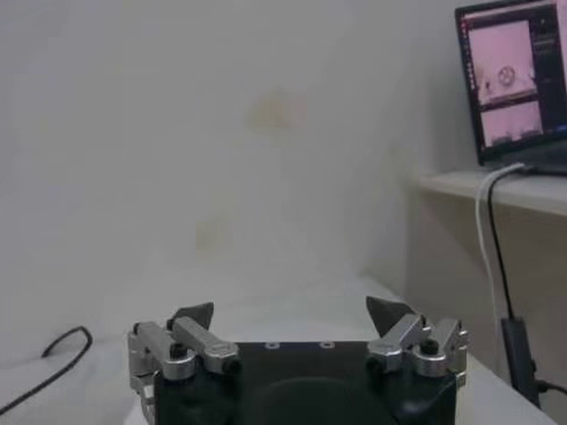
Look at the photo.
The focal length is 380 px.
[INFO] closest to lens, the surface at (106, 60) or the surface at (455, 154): The surface at (106, 60)
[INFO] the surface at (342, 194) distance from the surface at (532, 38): 40.9 centimetres
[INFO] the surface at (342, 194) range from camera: 70.2 centimetres
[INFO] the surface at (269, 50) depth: 64.6 centimetres
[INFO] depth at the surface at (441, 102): 71.3 centimetres
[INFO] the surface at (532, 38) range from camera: 65.0 centimetres
